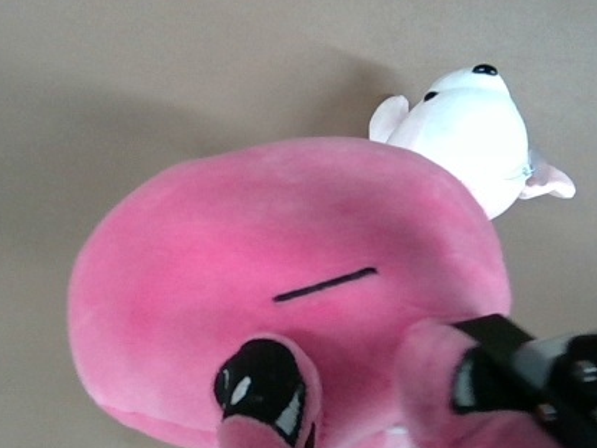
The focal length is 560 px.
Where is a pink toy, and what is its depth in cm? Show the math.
Pixel: (268, 298)
Endpoints: (113, 415), (507, 283)
Size in pixels = sqrt((507 - 113)**2 + (415 - 283)**2) = 416 px
Real size ~ 14.4 cm
Depth = focal length * real size / size in pixels = 560 * 14.4 / 416 = 19.4 cm
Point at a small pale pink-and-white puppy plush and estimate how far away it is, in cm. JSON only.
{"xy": [466, 126], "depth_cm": 35.4}
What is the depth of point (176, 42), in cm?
45.8
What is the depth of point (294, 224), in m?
0.18
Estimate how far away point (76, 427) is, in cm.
58.4
